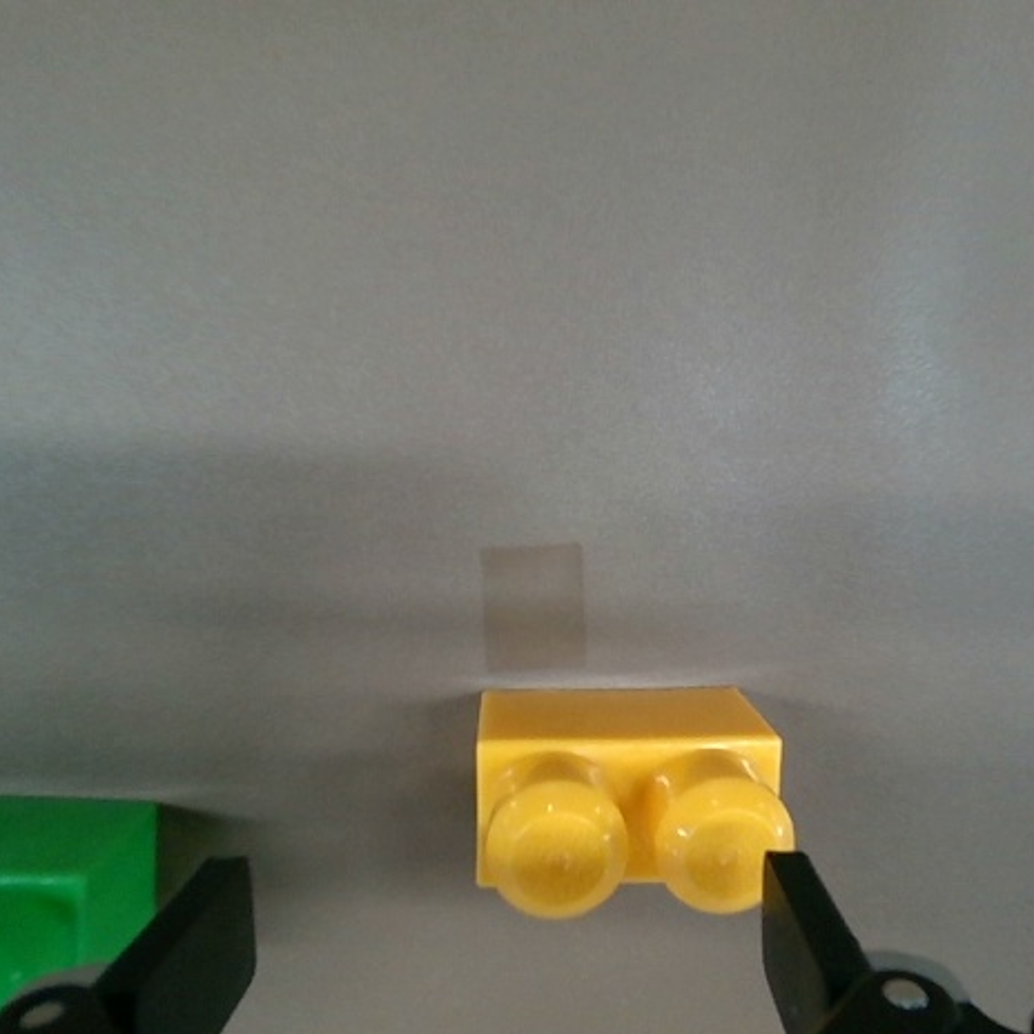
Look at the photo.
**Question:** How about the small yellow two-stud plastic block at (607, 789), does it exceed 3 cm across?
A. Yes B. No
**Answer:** A.

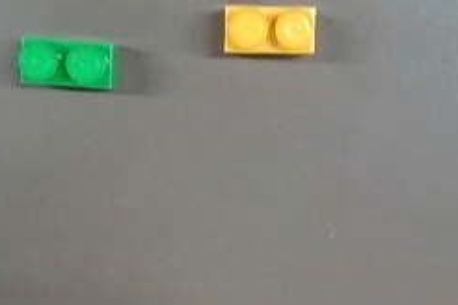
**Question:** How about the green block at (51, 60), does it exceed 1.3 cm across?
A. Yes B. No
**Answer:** A.

